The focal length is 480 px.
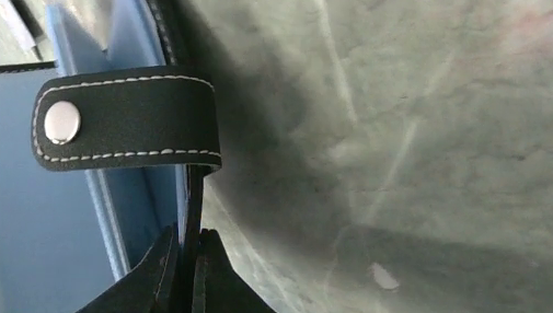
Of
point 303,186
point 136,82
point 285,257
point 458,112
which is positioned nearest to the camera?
point 458,112

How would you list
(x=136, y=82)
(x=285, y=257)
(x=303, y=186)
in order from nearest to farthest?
(x=136, y=82)
(x=303, y=186)
(x=285, y=257)

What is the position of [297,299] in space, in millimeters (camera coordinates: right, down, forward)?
(8, 59, 196)

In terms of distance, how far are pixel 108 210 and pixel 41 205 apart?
0.110 feet

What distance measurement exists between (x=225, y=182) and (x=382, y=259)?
75 mm

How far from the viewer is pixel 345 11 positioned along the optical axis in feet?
0.269

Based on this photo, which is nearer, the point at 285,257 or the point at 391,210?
the point at 391,210

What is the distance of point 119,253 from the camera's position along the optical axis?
128 mm

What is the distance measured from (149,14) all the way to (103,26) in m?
0.071

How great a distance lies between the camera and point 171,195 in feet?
0.438

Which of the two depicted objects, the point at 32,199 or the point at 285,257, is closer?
the point at 32,199

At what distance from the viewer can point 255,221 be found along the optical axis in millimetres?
179

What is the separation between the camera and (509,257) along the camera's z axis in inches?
3.44

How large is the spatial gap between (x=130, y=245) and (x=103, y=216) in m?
0.012

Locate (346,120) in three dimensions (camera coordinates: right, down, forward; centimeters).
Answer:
(1.4, -0.7, 10.0)

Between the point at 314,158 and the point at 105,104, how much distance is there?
5.1 centimetres

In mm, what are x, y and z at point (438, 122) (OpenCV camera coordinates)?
(26, -5, 81)

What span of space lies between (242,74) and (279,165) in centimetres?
2.9

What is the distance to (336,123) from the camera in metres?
0.103

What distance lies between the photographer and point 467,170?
8.3 cm

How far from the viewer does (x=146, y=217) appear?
5.43 inches

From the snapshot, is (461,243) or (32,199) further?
(32,199)

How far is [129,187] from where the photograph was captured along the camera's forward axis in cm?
13.4
